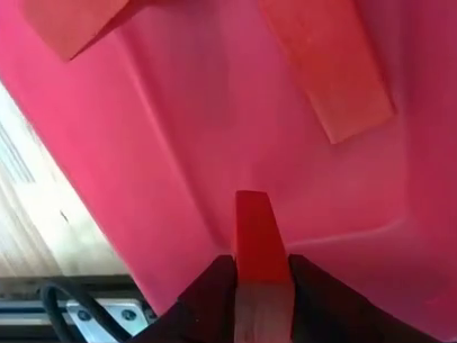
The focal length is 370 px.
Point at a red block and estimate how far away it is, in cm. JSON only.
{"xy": [256, 242], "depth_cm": 10.3}
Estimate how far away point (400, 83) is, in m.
0.146
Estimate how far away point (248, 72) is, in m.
0.150
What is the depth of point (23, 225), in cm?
22.0
